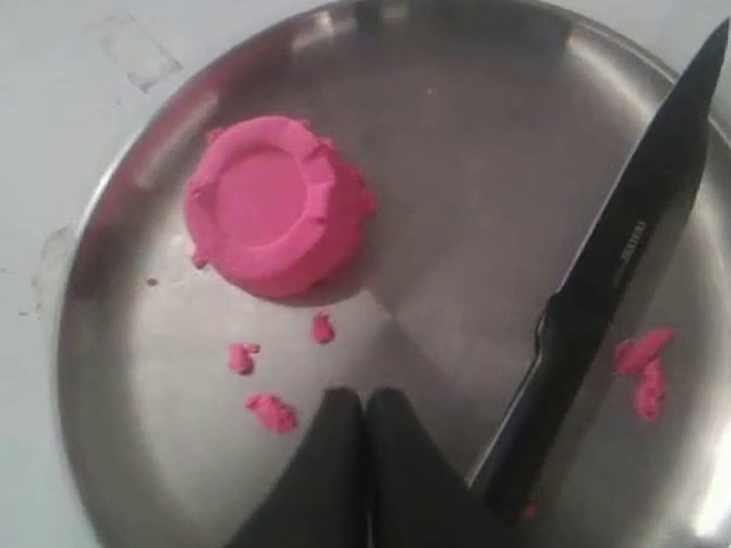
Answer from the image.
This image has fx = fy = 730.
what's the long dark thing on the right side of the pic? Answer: a black knife
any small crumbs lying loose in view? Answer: Yes, there are several small pink bits scattered around.
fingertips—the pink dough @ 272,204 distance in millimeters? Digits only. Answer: 150
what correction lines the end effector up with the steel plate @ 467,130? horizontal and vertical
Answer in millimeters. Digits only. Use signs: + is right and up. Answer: (+50, +30)
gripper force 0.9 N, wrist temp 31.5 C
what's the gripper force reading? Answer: 0.9 N
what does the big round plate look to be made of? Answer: It looks like it's made of shiny metal, probably stainless steel.
